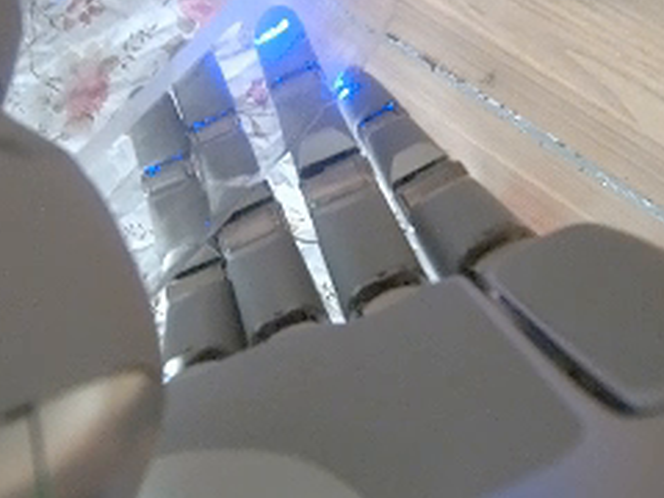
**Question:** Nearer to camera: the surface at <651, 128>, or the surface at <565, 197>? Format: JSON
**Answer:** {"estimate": "surface at <651, 128>"}

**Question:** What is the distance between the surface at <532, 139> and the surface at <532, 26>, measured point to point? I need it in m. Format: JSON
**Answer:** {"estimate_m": 0.118}

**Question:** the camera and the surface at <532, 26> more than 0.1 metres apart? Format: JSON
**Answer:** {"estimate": true}

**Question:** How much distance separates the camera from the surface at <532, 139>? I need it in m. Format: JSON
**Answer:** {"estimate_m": 0.316}

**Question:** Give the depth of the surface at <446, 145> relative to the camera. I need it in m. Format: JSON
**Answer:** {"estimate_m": 0.463}

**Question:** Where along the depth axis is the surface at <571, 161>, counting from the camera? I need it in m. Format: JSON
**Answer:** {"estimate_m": 0.310}

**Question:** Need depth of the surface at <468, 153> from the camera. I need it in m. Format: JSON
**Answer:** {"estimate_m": 0.442}

